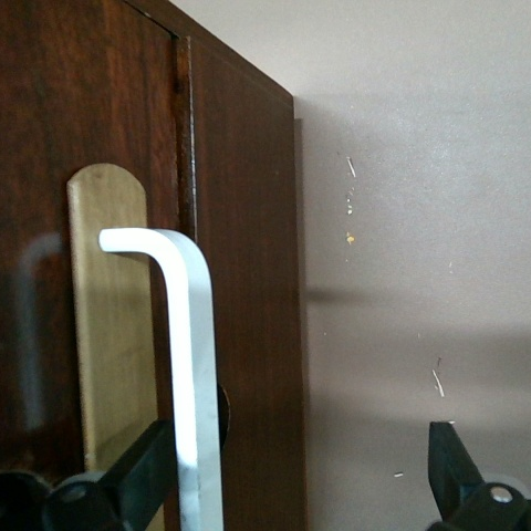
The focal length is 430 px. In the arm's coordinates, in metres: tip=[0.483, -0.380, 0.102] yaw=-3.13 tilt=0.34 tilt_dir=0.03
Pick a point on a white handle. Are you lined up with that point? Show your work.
White handle: pixel (176, 253)
Where the gripper would land: (375, 352)
Error right in the picture ≈ -0.020 m
Error up in the picture ≈ 0.071 m
Picture right, in the arm's axes = (cos(yaw), sin(yaw)) = (cos(-3.13), sin(-3.13)) = (-1.000, -0.012)
Picture up, in the arm's axes = (-sin(yaw), cos(yaw)) = (0.012, -1.000)
Move = error right × picture right + error up × picture up = -0.020 × (-1.000, -0.012) + 0.071 × (0.012, -1.000) = (0.021, -0.071) m
New position = tip + move = (0.483, -0.380) + (0.021, -0.071) = (0.504, -0.451) m
Distance to move = √(0.021² + (-0.071)²) = 0.074 m
Lined up (within 0.02 m)? 0.074 ≥ 0.02, so no
